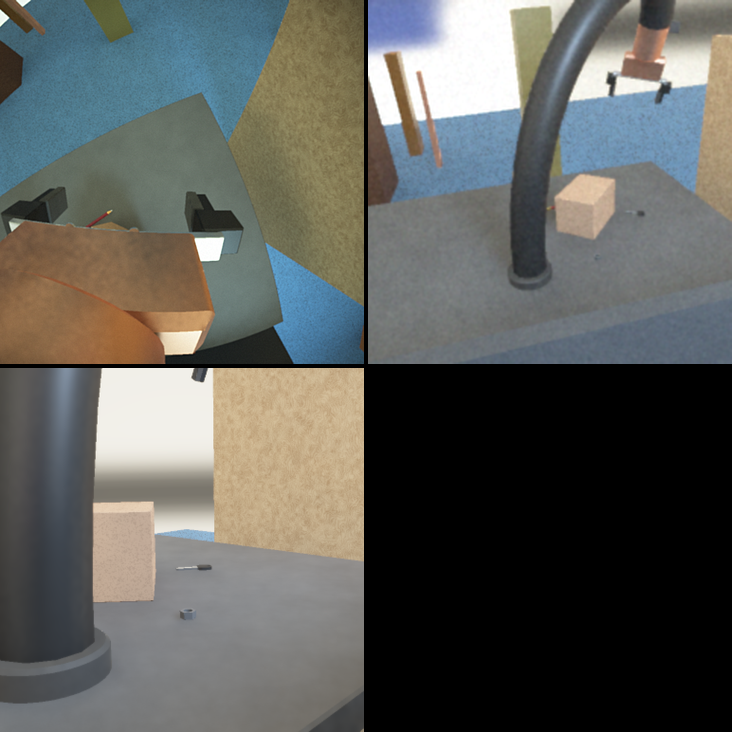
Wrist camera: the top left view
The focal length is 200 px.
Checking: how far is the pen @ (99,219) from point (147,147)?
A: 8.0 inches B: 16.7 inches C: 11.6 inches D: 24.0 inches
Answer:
A: 8.0 inches
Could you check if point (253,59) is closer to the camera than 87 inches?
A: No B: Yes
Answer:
B: Yes
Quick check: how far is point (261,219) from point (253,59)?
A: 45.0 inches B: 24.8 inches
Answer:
A: 45.0 inches
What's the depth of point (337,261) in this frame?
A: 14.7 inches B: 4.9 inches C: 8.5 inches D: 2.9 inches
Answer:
A: 14.7 inches
